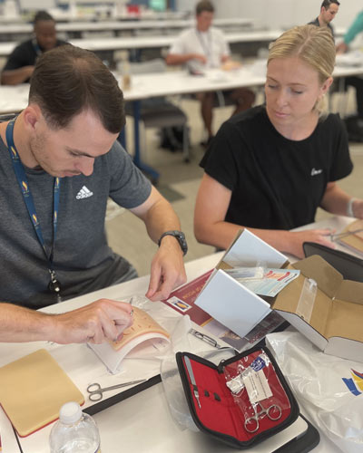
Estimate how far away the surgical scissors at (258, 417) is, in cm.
78.7
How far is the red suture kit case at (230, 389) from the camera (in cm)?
81.1
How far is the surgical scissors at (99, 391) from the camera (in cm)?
86.5
